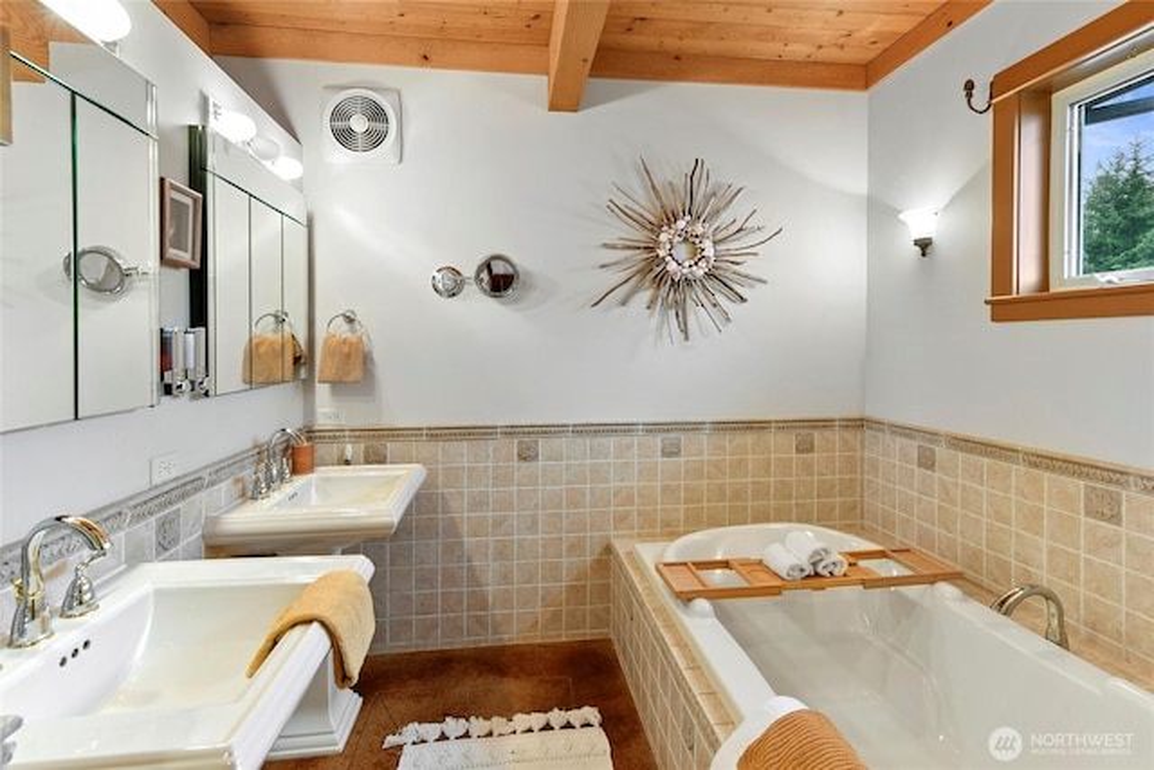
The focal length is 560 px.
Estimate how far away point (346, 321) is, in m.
2.436
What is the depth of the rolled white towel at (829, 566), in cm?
199.2
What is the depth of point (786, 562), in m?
1.968
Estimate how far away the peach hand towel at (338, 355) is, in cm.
235.4
